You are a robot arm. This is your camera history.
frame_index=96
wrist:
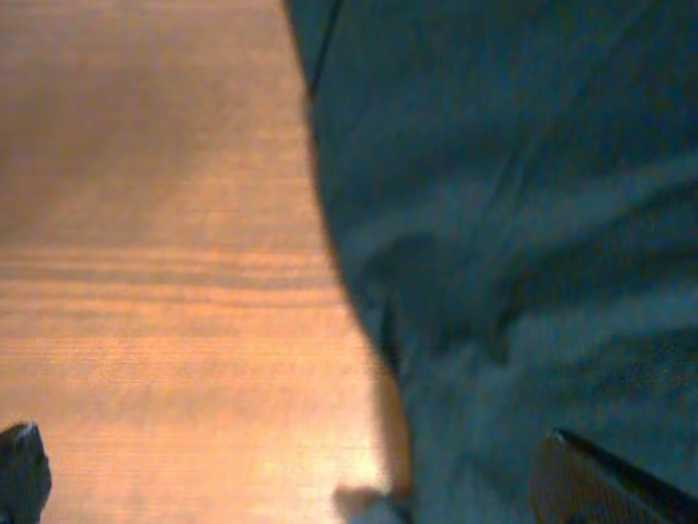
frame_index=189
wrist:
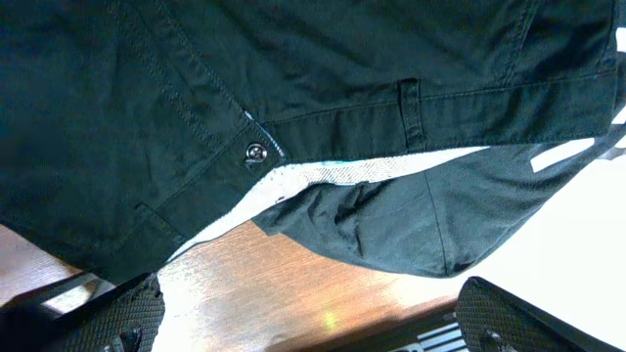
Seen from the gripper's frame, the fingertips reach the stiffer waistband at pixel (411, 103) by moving 3 in to the right, 1 in up and 6 in forward.
